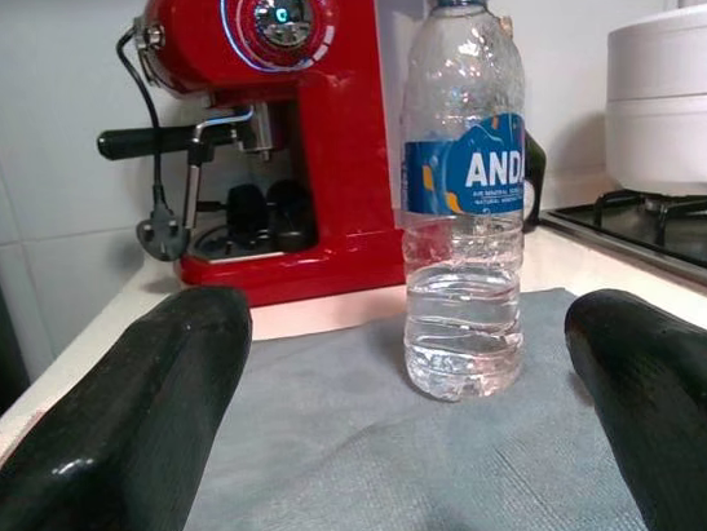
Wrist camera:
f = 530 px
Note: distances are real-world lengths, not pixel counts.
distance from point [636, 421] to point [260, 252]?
42.5 cm.
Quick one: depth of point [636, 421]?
7.8 cm.
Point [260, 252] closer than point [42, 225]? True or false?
True.
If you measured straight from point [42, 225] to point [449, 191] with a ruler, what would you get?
55.2 cm.
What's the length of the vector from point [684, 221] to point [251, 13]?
43.7 cm.
